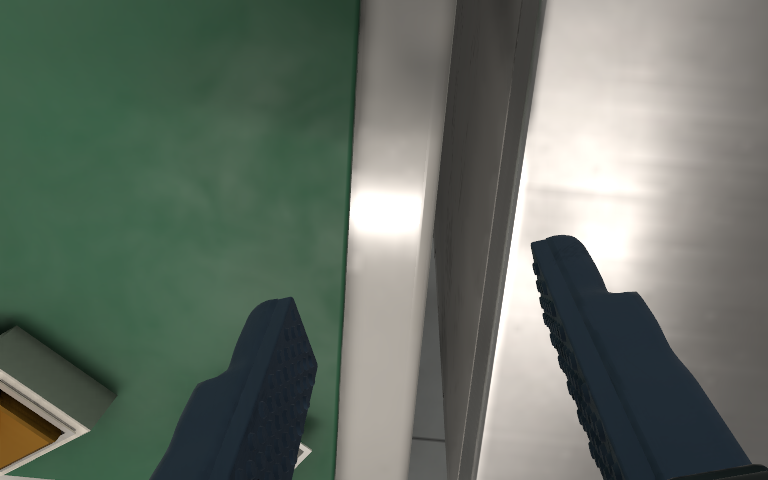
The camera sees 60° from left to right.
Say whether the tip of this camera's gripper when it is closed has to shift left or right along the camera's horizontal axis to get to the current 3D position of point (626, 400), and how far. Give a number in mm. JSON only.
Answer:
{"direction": "right", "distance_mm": 25}

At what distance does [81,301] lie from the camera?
272mm

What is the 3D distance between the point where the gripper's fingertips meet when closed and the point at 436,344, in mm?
1102

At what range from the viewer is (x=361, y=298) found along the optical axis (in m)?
0.274

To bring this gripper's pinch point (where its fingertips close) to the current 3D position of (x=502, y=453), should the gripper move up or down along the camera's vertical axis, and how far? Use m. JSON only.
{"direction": "down", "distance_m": 0.072}

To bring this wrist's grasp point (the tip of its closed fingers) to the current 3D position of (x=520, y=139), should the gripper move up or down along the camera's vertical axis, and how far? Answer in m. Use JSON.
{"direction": "up", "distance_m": 0.050}

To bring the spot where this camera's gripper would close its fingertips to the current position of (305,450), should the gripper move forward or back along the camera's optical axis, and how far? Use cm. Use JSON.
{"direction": "forward", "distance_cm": 12.1}

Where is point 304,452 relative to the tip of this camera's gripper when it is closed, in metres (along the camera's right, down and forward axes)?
(-0.041, 0.072, 0.122)

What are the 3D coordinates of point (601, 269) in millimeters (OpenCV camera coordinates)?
(80, 11, 243)

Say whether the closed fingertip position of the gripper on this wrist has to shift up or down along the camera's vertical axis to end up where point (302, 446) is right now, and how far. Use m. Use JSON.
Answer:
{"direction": "down", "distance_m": 0.070}

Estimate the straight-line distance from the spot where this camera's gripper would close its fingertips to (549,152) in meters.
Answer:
0.102

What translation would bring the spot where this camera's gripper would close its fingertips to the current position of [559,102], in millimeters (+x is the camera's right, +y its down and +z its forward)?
(51, -61, 71)

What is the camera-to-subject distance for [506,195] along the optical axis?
0.811 feet

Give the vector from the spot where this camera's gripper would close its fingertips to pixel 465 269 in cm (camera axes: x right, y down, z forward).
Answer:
(3.8, 0.1, 22.1)

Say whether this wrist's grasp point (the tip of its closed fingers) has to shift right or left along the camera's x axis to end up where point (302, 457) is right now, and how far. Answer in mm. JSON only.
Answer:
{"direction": "left", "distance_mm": 42}

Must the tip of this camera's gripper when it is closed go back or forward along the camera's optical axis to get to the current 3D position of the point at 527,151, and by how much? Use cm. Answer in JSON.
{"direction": "forward", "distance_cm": 7.8}

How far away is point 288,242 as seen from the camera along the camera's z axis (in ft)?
0.847
